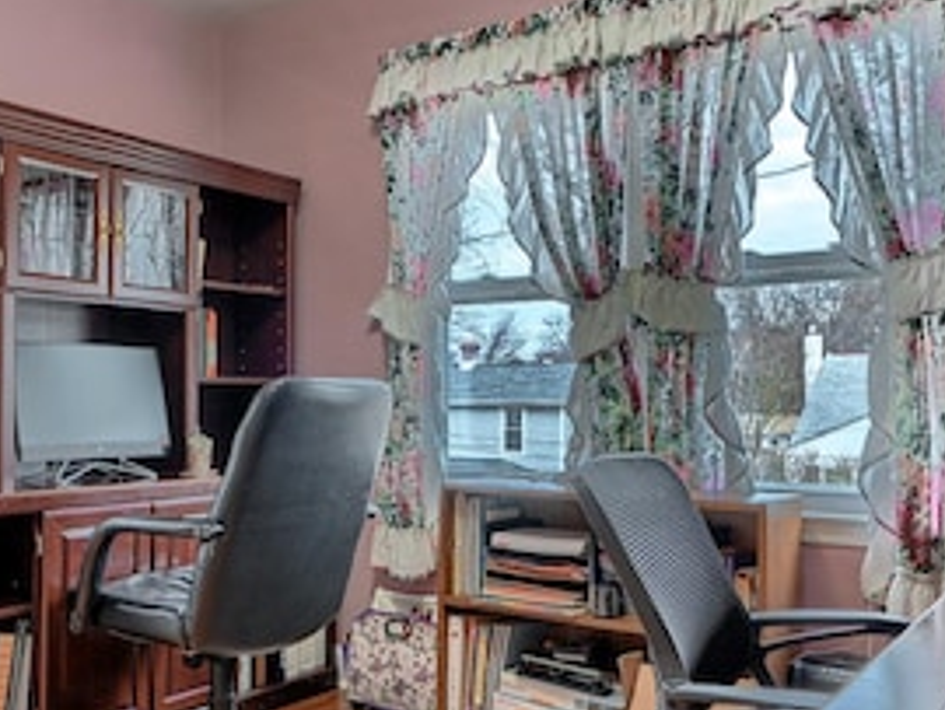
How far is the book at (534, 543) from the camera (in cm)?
282.2
